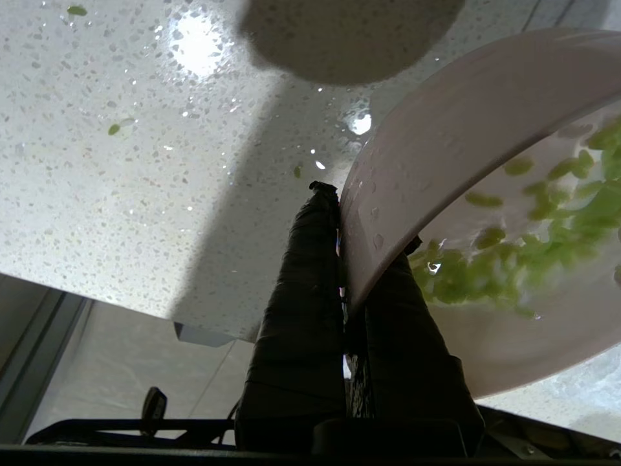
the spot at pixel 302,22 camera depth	21.2 cm
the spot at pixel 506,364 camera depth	17.1 cm
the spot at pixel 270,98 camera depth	23.4 cm
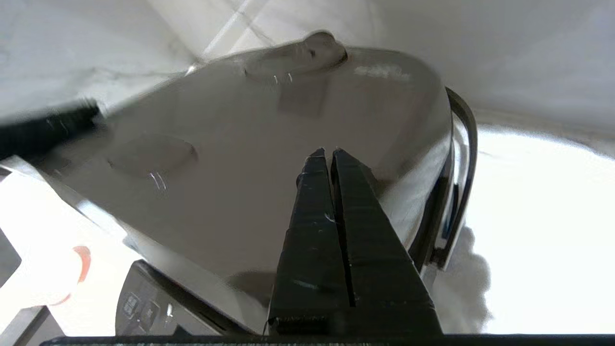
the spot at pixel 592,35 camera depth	30.7 cm
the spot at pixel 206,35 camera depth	67.9 cm
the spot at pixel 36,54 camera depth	56.0 cm
